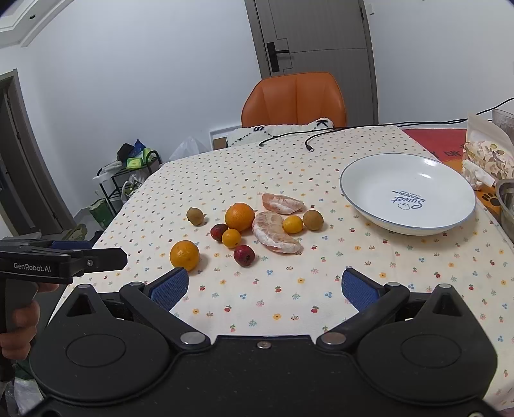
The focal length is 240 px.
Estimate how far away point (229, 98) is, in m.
1.684
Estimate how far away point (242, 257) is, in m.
0.275
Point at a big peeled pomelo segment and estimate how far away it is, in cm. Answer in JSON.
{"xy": [266, 226], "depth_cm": 30.9}
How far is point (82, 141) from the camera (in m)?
1.810
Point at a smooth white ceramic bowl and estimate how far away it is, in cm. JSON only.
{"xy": [407, 194], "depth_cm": 32.2}
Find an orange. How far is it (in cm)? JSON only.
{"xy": [240, 216], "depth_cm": 32.0}
